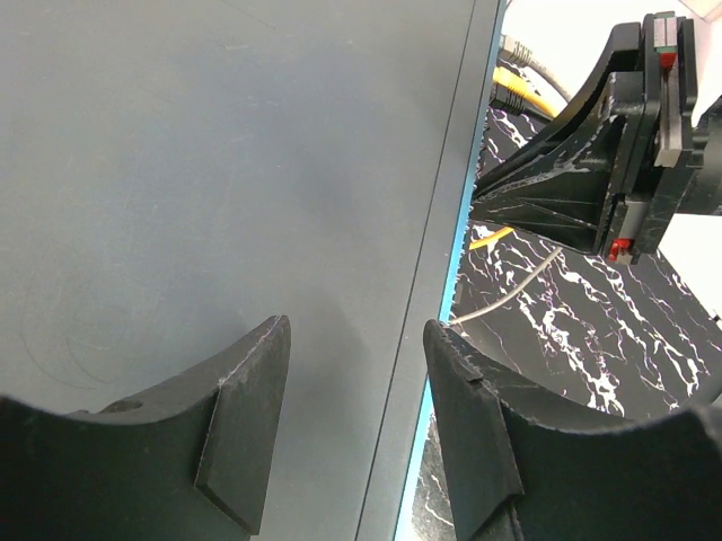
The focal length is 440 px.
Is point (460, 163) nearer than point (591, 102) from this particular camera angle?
No

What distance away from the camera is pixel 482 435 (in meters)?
0.09

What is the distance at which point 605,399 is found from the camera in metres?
0.58

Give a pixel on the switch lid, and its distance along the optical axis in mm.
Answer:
(226, 169), 204 mm

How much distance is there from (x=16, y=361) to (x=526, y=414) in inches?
7.11

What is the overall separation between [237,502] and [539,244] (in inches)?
24.44

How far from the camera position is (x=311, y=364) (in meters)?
0.19

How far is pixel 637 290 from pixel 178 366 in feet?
2.25

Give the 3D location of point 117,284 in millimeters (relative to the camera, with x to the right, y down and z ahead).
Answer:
(-100, 4, 178)

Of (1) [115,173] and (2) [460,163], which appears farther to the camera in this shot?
(2) [460,163]

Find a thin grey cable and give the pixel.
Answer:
[509,295]

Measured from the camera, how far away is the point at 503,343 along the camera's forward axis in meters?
0.57

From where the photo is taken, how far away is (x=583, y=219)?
232 mm

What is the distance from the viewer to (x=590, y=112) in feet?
0.69

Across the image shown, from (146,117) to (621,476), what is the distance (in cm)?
22.1

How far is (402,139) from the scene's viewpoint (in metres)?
0.23

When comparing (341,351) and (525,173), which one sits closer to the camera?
(341,351)

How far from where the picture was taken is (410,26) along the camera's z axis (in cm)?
25.4

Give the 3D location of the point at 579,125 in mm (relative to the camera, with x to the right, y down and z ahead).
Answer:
(103, -71, 207)
